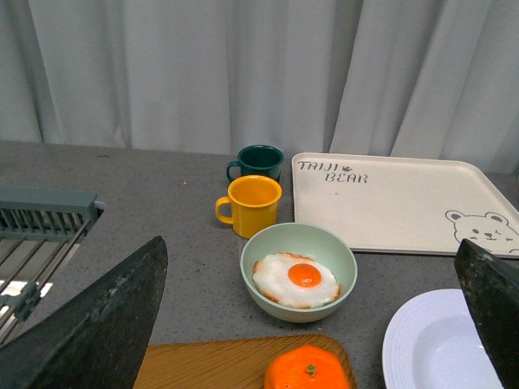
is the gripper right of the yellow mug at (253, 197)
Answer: Yep
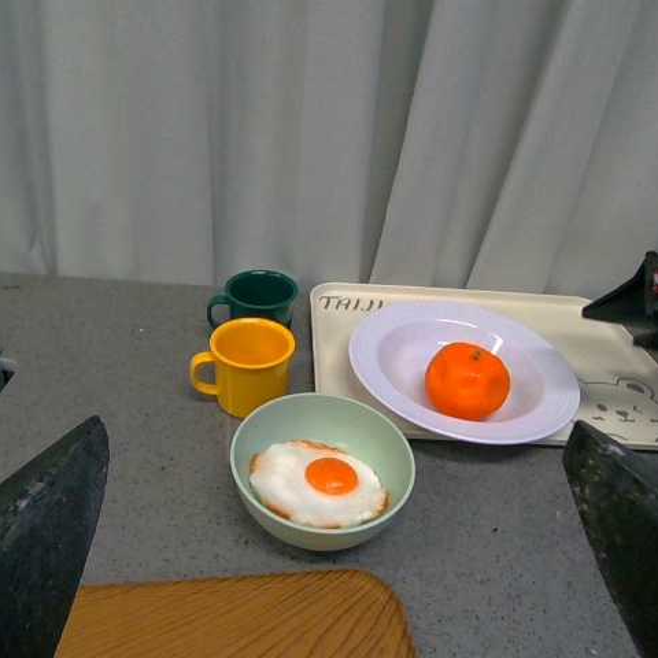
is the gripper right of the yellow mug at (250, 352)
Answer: Yep
